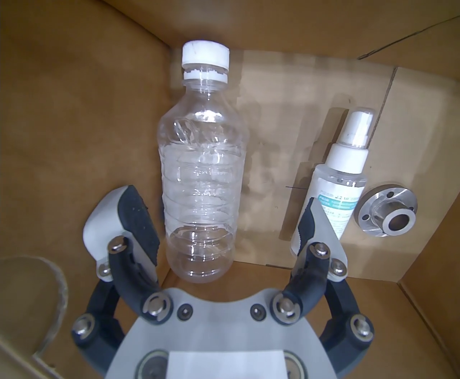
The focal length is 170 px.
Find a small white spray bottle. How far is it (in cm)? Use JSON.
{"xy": [337, 183], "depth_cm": 12.9}
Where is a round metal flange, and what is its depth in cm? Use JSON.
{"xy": [387, 211], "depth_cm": 14.9}
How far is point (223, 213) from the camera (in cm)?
13.6
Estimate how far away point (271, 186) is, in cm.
17.2
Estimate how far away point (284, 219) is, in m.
0.186
